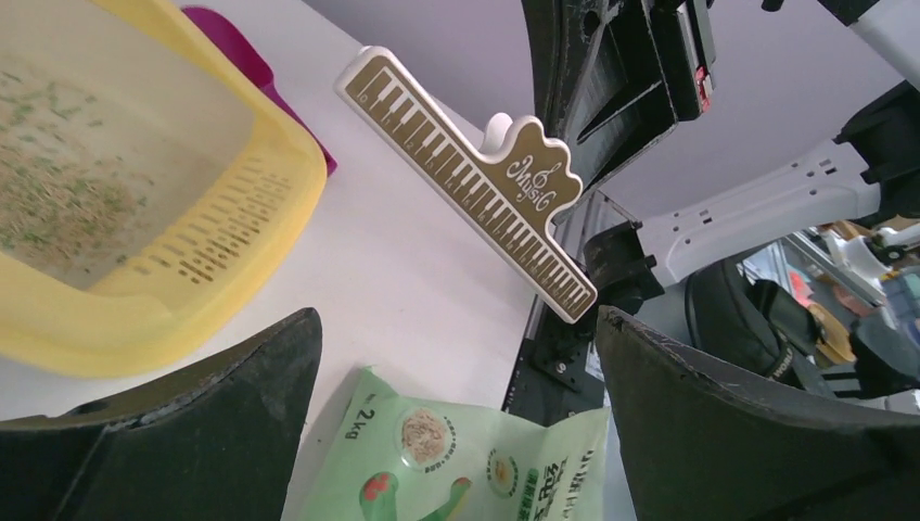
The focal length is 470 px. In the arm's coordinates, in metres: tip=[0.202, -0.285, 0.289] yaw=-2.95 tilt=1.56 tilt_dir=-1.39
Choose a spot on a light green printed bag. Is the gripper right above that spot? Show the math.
Light green printed bag: at (430, 460)
Where the gripper would land: (285, 495)
Offset right in the picture ≈ 0.089 m
Offset up in the picture ≈ 0.021 m
Picture right, in the arm's axes = (cos(yaw), sin(yaw)) = (cos(-2.95), sin(-2.95)) = (-0.982, -0.190)
Picture up, in the arm's axes = (-sin(yaw), cos(yaw)) = (0.190, -0.982)
Move = offset right * picture right + offset up * picture up = 0.089 * (-0.982, -0.190) + 0.021 * (0.190, -0.982) = (-0.083, -0.038) m
Goal = tip + move = (0.202, -0.285) + (-0.083, -0.038) = (0.119, -0.323) m
Distance to move = sqrt((-0.083)^2 + (-0.038)^2) = 0.091 m
Lined up (within 0.02 m)? 0.091 >= 0.02, so no
